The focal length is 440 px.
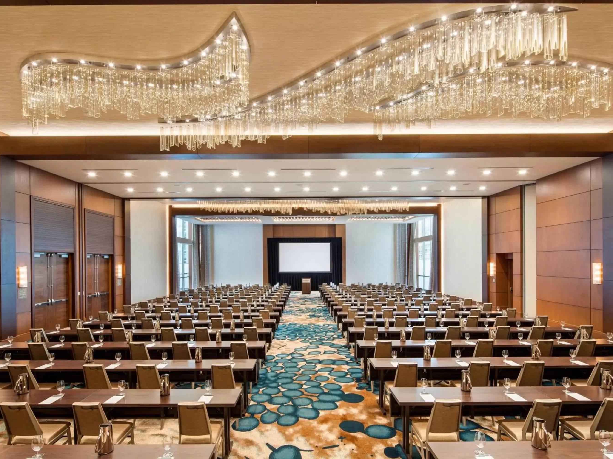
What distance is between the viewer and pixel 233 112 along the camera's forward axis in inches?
262

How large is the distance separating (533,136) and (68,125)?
9.35 meters

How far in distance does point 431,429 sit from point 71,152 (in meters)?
8.49

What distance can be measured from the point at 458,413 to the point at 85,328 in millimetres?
7819

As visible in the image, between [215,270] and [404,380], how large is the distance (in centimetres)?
2583

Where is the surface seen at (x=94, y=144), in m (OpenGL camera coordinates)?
(-4.34, 1.74, -9.07)

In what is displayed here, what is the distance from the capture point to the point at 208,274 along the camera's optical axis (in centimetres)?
2963

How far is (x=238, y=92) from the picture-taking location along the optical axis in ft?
20.7

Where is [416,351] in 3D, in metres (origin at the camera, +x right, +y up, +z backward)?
(2.05, -2.27, -8.24)

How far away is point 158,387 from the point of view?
19.1 feet

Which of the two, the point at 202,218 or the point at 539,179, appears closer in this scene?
the point at 539,179

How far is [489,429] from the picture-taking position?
5628 mm

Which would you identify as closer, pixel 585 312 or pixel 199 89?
pixel 199 89

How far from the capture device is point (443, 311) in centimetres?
1347

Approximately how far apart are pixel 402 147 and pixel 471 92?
9.04ft

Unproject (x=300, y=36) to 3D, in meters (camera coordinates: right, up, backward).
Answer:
(-0.08, 2.33, -5.34)

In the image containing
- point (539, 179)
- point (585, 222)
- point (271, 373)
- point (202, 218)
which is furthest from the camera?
point (202, 218)

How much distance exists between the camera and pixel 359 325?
980 cm

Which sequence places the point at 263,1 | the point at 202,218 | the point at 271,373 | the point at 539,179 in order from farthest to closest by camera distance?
the point at 202,218 → the point at 539,179 → the point at 271,373 → the point at 263,1

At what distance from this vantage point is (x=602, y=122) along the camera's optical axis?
8.72 m

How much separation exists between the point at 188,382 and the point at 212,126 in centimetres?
442

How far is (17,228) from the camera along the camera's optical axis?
9814 millimetres

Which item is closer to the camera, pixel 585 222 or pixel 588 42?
pixel 588 42
